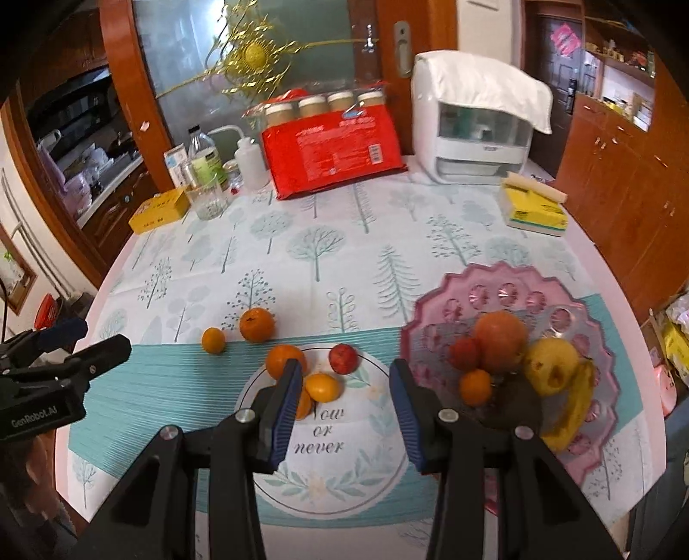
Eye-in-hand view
distance camera the yellow-orange citrus at pixel (322, 386)
Roughly is fine. Answer in a sentence.
The camera is 26 cm from the yellow-orange citrus at pixel (322, 386).
How far apart are the tissue pack at pixel (534, 211) and the yellow-orange citrus at pixel (322, 386) in real space, point to point? Roughly is fine. Answer in a sentence.
It's about 46 cm.
How far away does the white appliance at pixel (477, 138) sit from the point where this was shot? Roughly is fine. Tell me briefly.
Depth: 42 cm.
Check if the red package at pixel (331, 150) is closer to camera than the small red fruit at pixel (343, 357). Yes or no?
no
Which lies at the greater depth: the white plate at pixel (345, 478) or the tissue pack at pixel (534, 211)? Answer in a sentence.
The tissue pack lies farther out.
